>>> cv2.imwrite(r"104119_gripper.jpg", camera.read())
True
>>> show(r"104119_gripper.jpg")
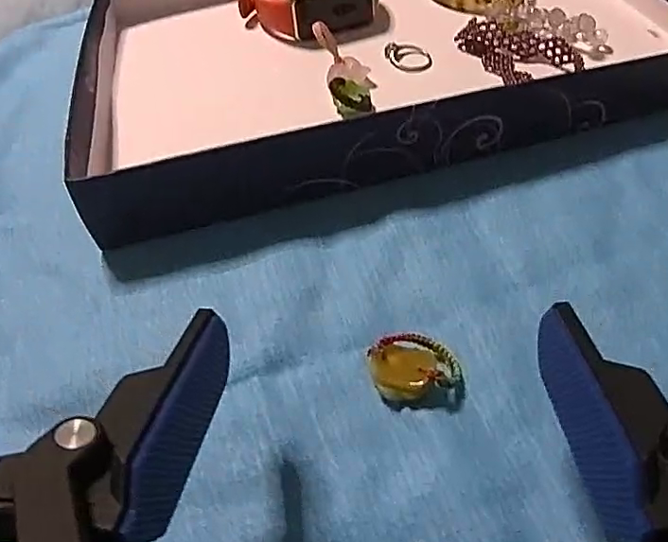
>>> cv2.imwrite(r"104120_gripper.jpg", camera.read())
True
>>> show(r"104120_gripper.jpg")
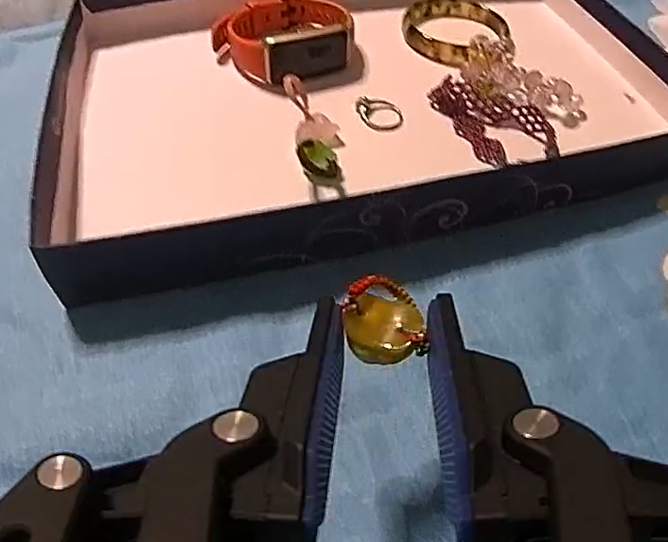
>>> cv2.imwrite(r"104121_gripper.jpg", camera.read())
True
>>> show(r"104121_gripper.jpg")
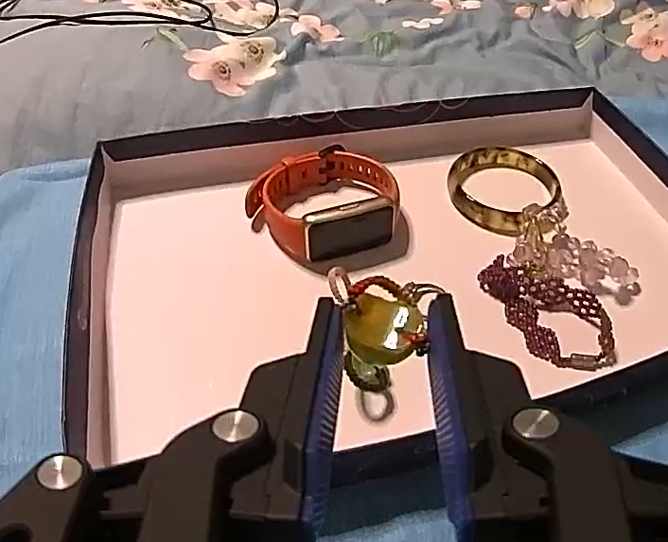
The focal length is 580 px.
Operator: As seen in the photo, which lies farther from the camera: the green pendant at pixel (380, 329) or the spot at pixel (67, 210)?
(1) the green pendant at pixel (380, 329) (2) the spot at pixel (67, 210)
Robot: 2
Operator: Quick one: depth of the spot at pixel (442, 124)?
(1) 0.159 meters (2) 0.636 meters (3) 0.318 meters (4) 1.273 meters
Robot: 3
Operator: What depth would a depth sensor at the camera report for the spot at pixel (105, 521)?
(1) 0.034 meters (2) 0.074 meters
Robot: 2
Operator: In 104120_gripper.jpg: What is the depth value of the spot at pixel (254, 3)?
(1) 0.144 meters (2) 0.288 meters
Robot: 2
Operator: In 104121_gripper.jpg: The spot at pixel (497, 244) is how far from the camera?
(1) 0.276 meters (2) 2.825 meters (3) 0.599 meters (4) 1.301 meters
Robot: 1
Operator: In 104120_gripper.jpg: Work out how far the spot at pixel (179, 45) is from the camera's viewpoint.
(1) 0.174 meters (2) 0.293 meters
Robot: 2
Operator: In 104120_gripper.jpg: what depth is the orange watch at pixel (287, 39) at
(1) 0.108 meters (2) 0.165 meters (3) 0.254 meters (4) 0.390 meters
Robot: 3
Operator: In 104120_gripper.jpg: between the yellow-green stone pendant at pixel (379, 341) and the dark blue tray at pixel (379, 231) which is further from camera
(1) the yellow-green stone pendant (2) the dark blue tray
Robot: 2
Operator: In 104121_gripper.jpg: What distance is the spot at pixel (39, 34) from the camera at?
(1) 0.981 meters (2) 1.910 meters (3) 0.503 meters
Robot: 3
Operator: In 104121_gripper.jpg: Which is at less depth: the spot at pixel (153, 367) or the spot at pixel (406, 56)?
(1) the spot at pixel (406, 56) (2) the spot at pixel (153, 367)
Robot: 2
